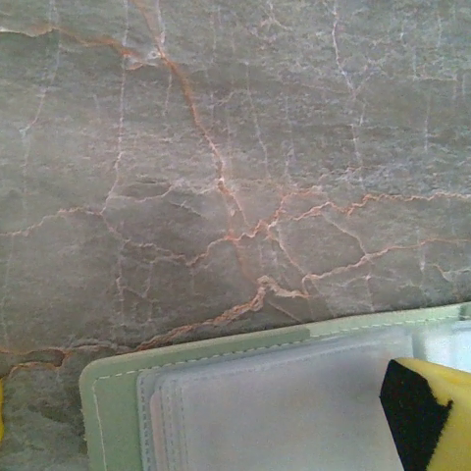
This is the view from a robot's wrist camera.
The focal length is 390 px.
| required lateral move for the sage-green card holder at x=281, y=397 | right |
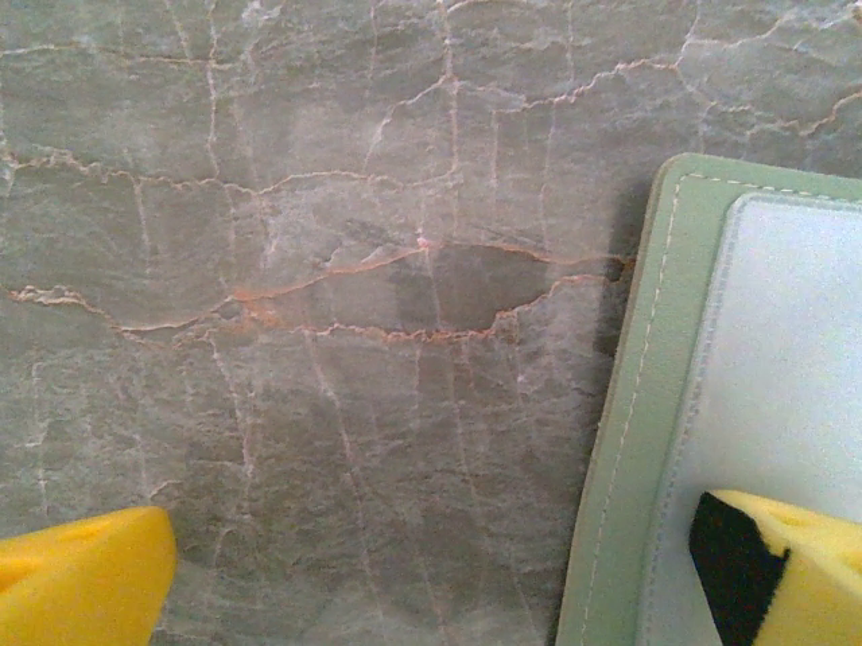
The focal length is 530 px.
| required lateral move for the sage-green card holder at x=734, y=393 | right |
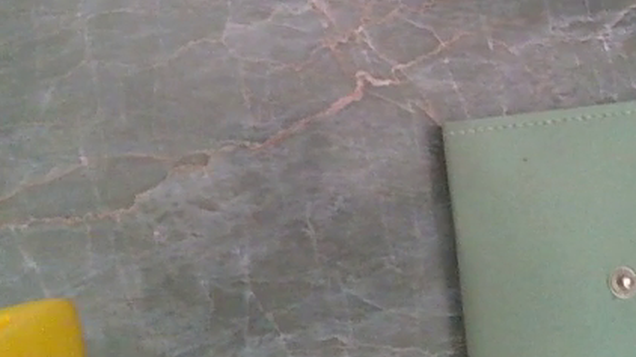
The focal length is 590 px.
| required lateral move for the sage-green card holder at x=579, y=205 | right |
